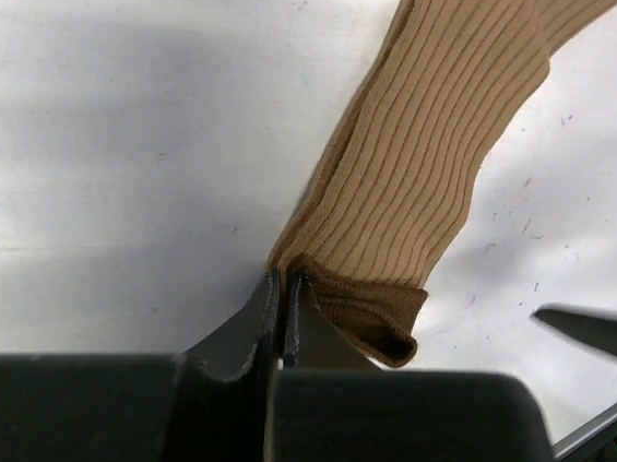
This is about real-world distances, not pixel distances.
The spot at (x=607, y=222) is how far from the spot at (x=144, y=89)?
In the real scene, the spot at (x=144, y=89) and the spot at (x=607, y=222) are separated by 0.31 m, point to point.
Which is at less depth: the spot at (x=22, y=181) or the spot at (x=289, y=90)?
Measured from the camera, the closer of the spot at (x=22, y=181) and the spot at (x=289, y=90) is the spot at (x=22, y=181).
Please tell me the depth of the spot at (x=144, y=89) as seen from the camera.
The distance between the camera and the spot at (x=144, y=89) comes out to 0.11 m.
